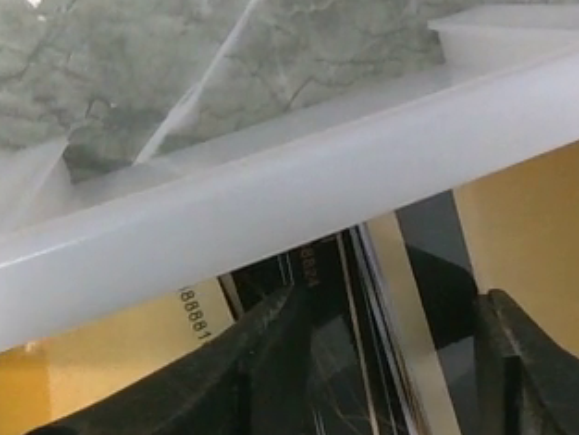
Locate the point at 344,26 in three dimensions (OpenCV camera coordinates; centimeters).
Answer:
(1.2, -4.0, 15.4)

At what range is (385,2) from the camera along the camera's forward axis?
154 millimetres

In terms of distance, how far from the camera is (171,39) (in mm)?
149

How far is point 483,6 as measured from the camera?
6.11 inches

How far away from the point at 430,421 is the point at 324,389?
2.5 cm

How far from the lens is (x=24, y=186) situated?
0.12m

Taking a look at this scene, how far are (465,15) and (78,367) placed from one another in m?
0.10

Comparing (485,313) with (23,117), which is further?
(23,117)

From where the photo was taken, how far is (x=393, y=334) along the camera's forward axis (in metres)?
0.15

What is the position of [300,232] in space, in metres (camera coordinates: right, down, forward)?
(0.001, 0.002, 0.085)

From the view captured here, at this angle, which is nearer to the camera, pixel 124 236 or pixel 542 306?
pixel 124 236

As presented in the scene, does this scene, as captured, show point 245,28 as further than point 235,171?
Yes

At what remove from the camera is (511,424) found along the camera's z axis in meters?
0.08

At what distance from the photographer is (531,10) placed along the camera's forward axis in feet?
0.46

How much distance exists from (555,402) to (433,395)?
0.260 feet

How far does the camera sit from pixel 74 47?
0.15 m

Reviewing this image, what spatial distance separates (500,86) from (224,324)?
0.08 metres

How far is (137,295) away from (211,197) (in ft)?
0.05

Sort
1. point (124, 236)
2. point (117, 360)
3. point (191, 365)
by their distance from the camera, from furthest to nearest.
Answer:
1. point (117, 360)
2. point (191, 365)
3. point (124, 236)

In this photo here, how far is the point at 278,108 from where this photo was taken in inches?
6.15

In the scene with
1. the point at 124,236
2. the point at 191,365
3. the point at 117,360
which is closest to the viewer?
the point at 124,236

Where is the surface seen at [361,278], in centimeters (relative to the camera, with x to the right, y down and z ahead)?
(1.6, 1.3, 15.5)
